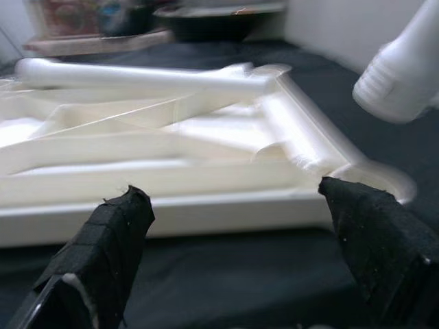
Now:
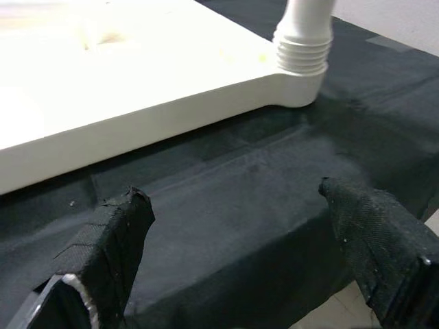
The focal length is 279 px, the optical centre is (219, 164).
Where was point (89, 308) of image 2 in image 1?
on the gripper
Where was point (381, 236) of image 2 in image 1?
on the gripper
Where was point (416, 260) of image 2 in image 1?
on the gripper
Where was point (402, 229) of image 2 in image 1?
on the gripper
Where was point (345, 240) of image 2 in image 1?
on the gripper
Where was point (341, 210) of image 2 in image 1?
on the gripper
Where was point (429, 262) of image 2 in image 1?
on the gripper
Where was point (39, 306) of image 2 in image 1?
on the gripper
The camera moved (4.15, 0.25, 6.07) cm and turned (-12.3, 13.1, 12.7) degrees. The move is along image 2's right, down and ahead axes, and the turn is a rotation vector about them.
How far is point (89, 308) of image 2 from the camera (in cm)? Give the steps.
Match in image 1: it moves with the camera, so can't triangulate
Depth ≈ 6.3 cm
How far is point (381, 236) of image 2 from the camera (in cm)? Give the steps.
Match in image 1: it moves with the camera, so can't triangulate
Depth ≈ 7.2 cm
